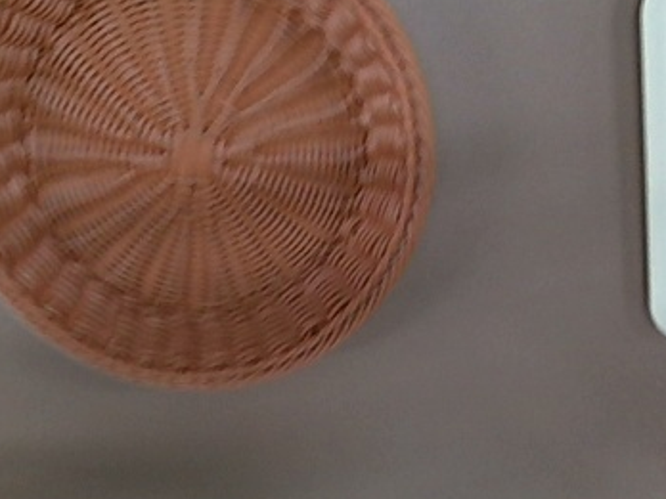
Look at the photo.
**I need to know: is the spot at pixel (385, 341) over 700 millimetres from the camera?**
No.

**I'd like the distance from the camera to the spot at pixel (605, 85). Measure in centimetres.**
50.3 centimetres.

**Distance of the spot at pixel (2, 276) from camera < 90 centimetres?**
Yes.

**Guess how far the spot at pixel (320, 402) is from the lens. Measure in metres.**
0.555 metres.

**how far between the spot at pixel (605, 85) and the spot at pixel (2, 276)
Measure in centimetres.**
40.8 centimetres.

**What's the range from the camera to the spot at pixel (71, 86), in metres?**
0.470 metres.

